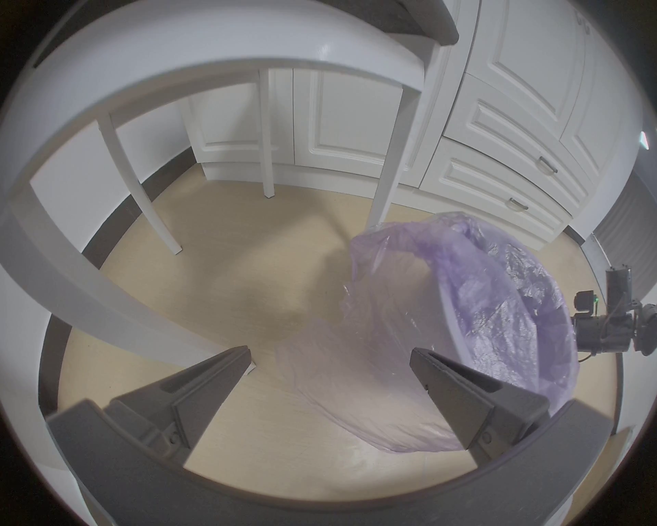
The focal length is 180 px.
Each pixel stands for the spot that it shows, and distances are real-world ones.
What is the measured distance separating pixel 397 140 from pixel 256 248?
1.239 feet

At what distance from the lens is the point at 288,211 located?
51.6cm

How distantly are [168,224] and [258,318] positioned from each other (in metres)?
0.48

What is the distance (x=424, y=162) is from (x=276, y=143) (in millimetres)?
440

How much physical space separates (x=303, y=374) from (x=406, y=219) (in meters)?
0.53

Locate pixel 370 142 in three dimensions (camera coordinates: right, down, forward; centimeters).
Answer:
(11.5, -33.4, 42.4)

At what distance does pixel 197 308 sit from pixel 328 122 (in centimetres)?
55.5

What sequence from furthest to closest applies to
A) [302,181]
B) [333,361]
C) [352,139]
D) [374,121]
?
[302,181] → [352,139] → [374,121] → [333,361]

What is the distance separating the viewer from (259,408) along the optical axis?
0.749ft

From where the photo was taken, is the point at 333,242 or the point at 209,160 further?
the point at 209,160

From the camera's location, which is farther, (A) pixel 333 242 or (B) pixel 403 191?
(B) pixel 403 191

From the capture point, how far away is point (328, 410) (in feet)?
0.79

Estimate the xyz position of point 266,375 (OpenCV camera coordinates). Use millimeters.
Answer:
(-108, 194, 268)

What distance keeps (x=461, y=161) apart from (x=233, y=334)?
2.367ft

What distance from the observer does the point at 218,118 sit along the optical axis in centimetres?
39.3

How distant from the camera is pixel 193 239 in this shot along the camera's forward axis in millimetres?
427

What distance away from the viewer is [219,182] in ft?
1.95

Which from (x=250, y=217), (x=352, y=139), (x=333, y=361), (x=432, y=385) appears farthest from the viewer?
(x=250, y=217)

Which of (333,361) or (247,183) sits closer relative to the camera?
(333,361)

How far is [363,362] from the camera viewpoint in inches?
11.56

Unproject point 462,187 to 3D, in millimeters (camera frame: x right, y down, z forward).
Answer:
(433, -245, 460)

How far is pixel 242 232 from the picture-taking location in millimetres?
455

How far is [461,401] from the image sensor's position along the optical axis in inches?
1.82
